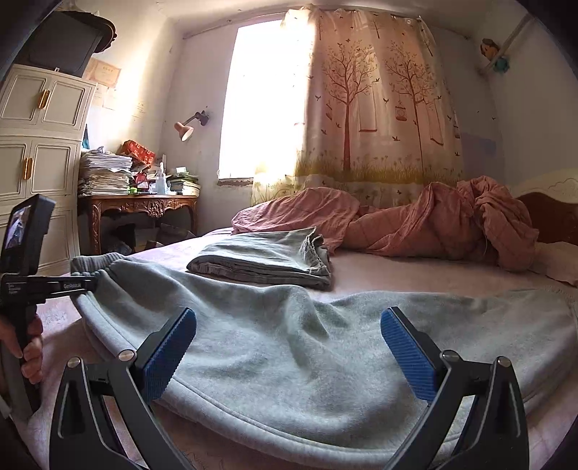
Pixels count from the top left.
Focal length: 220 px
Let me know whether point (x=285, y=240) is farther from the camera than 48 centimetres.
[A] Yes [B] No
[A] Yes

